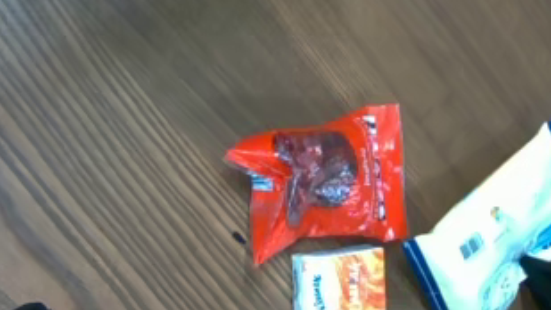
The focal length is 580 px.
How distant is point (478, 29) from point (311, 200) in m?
0.273

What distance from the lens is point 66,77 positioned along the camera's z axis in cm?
40.5

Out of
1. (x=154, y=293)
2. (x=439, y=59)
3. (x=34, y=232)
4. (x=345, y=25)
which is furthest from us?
(x=439, y=59)

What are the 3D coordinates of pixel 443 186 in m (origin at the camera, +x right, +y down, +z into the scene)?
(0.157, 0.029, 0.526)

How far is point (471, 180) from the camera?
1.775 feet

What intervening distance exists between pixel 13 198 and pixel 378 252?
0.854ft

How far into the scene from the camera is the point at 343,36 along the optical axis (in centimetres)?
49.3

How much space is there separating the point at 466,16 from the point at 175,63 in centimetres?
29.5

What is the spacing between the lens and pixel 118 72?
0.418 m

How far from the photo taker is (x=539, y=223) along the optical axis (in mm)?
555

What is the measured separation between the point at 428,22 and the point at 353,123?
0.148 meters

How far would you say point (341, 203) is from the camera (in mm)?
438

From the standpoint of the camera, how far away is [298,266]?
0.441 metres

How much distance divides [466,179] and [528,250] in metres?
0.100

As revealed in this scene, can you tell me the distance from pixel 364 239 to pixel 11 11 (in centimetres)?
31.0

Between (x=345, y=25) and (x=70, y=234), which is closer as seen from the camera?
(x=70, y=234)

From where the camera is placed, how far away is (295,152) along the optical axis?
0.421 m

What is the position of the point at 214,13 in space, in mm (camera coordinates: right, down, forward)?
(-45, -109, 448)

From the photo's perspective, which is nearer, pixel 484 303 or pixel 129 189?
pixel 129 189

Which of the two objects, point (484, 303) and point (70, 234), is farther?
point (484, 303)

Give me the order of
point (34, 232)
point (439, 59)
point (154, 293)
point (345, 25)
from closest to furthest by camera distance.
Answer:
1. point (34, 232)
2. point (154, 293)
3. point (345, 25)
4. point (439, 59)

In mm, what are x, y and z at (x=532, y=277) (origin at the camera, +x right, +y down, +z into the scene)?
(247, 118, 534)

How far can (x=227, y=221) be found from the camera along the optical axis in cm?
44.3
